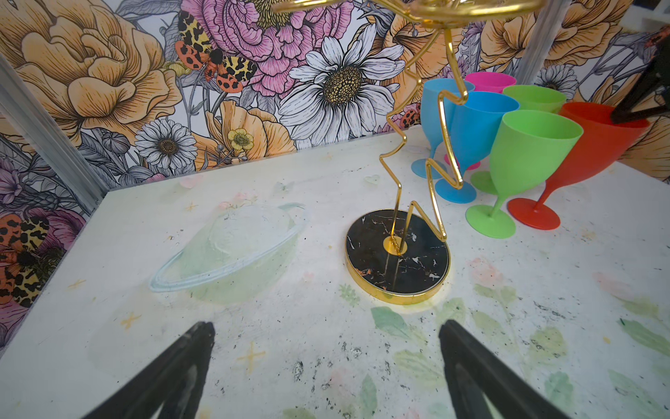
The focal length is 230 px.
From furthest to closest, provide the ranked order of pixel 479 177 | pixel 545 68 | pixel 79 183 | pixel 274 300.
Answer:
1. pixel 545 68
2. pixel 79 183
3. pixel 479 177
4. pixel 274 300

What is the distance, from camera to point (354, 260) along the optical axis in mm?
345

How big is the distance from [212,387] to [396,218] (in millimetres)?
327

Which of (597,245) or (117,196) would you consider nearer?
(597,245)

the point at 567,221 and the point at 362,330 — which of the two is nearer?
the point at 362,330

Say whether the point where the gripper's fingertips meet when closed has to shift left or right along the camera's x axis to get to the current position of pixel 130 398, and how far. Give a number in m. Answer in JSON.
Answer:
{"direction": "left", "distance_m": 0.048}

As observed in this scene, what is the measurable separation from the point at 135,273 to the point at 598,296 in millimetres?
663

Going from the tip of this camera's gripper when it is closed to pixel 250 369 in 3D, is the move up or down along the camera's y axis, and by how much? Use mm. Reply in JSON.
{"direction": "down", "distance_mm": 130}

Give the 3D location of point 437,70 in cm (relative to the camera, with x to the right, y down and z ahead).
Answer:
(30.3, -33.4, 64.0)

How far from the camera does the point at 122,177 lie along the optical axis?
581 millimetres

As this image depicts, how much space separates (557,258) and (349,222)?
0.315m

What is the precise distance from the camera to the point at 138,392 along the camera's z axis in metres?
0.061

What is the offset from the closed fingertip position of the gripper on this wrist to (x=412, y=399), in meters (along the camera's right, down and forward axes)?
(0.090, 0.140, 0.150)

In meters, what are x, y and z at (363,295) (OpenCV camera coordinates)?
(0.051, 0.121, 0.328)

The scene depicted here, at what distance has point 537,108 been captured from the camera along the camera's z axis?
1.151ft

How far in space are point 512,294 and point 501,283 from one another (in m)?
0.017

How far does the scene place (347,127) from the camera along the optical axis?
664 mm

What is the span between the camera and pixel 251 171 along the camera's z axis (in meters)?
0.571

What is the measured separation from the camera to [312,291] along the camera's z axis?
0.337 meters

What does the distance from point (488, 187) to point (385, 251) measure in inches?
11.10

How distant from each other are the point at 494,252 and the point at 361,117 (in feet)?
1.465

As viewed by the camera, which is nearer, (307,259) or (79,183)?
(307,259)

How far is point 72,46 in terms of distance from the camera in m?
0.426

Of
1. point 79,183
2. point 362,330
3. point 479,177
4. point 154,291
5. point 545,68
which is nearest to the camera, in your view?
point 362,330

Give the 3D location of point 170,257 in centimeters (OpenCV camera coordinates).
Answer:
(-26.2, 8.8, 39.6)

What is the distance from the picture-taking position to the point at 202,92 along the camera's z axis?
52.2 cm

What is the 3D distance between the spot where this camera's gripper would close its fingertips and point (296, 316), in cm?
24.0
